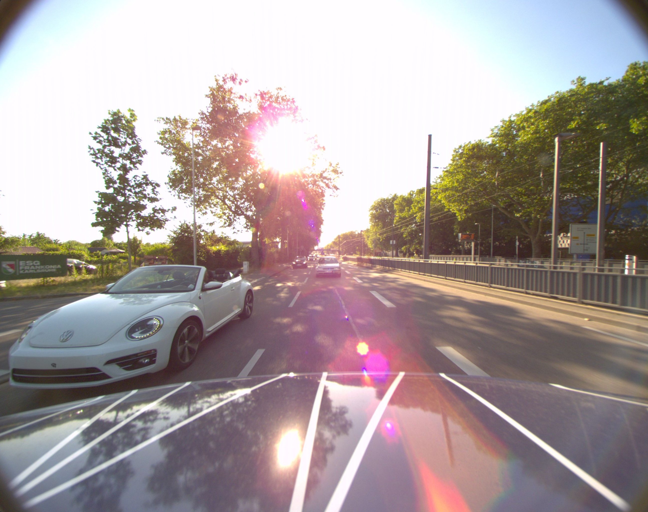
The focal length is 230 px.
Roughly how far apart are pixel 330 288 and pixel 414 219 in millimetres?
50248

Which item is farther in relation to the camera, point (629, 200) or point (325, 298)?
point (629, 200)

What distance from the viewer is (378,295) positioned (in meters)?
9.17

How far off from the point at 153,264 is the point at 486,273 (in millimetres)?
20156

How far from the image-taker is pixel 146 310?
3.15 metres

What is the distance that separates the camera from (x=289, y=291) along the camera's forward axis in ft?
34.7

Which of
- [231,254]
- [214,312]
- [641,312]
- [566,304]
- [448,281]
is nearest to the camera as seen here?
[214,312]

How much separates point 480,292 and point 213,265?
78.4ft

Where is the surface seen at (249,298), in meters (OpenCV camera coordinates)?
(-1.96, 1.02, 5.86)

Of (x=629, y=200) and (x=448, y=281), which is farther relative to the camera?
(x=629, y=200)

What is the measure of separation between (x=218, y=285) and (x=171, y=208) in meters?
9.35

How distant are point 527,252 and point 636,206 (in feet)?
46.8

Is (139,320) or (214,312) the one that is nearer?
(139,320)

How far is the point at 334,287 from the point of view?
11.4 m

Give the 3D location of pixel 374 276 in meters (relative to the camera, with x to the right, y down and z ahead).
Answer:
(3.63, 1.30, 16.63)

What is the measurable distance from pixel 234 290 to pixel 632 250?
50.8 metres

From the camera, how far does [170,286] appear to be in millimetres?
4781

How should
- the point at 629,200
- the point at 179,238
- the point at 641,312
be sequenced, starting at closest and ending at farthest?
the point at 641,312 → the point at 179,238 → the point at 629,200

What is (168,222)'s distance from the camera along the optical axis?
12286 millimetres

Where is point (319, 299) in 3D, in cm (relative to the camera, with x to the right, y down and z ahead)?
(-21, 152, 851)

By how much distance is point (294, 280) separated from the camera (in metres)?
15.0

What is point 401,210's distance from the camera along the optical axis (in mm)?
62039

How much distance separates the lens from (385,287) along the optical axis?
11.2 m
